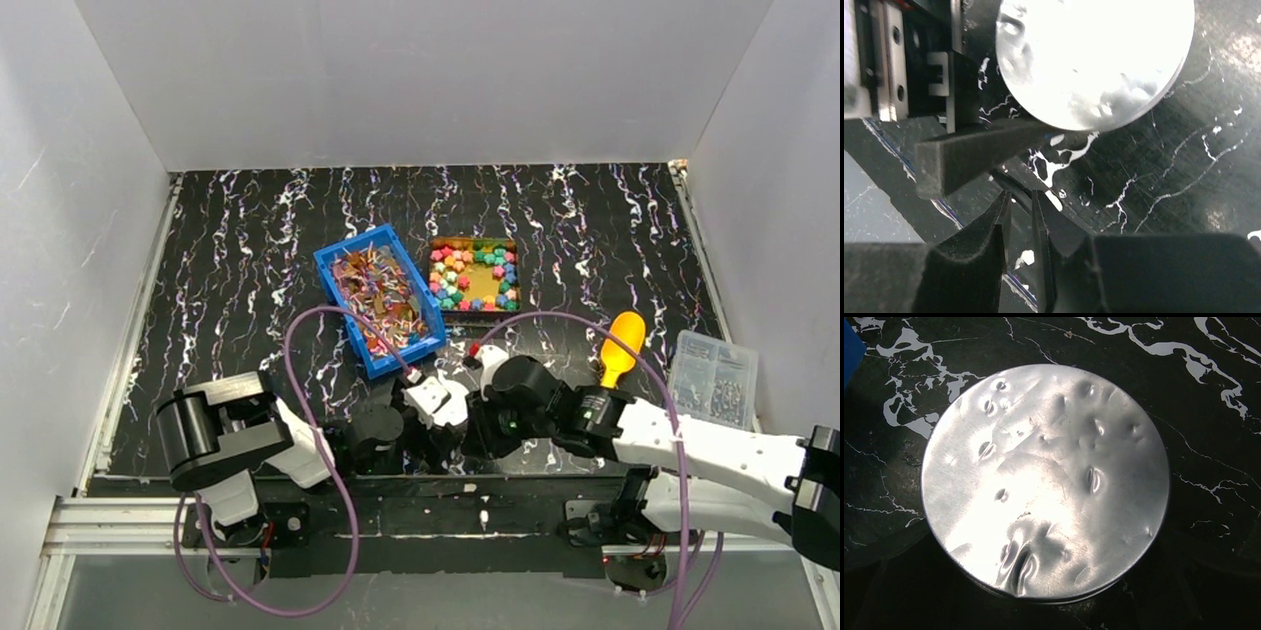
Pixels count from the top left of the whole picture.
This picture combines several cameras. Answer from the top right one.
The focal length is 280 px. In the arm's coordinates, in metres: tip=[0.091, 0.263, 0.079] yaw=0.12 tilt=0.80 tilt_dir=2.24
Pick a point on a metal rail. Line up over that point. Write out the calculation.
Metal rail: pixel (897, 65)
Spot straight below the gripper: (1065, 167)
Offset right in the image ≈ -0.025 m
Offset up in the image ≈ 0.063 m
Image right, in the arm's axes = (cos(yaw), sin(yaw)) = (cos(0.12), sin(0.12)) = (0.993, 0.120)
Image up, in the arm's axes = (-sin(yaw), cos(yaw)) = (-0.120, 0.993)
Move = offset right × image right + offset up × image up = -0.025 × (0.993, 0.120) + 0.063 × (-0.120, 0.993) = (-0.032, 0.060) m
Goal = tip + move = (0.091, 0.263) + (-0.032, 0.060) = (0.059, 0.323) m
Distance to move = √((-0.032)² + 0.060²) = 0.068 m
Lined up before moving (within 0.02 m)? 0.068 ≥ 0.02, so no
